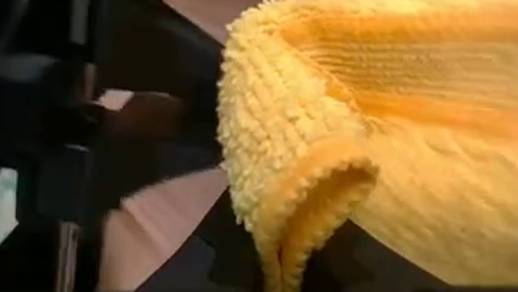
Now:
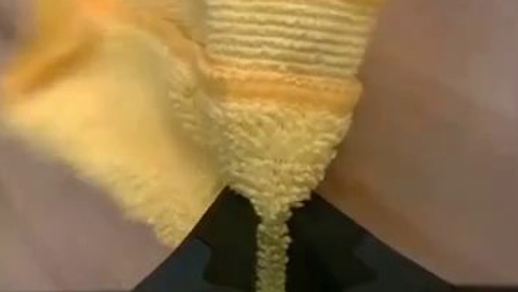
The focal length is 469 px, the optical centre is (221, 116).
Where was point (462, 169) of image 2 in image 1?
out of view
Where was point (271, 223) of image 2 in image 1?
moved
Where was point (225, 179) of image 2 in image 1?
moved
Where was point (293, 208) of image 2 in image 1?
on the gripper
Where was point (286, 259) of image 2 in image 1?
on the gripper
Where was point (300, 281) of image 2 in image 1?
on the gripper
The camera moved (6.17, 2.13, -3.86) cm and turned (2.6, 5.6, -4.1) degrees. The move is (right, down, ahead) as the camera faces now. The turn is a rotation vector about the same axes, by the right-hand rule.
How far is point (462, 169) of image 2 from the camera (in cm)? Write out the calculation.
Match in image 1: out of view, so can't triangulate
Depth ≈ 11.1 cm
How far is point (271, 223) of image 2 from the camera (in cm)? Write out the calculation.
Match in image 1: it moved, so can't triangulate
Depth ≈ 8.8 cm
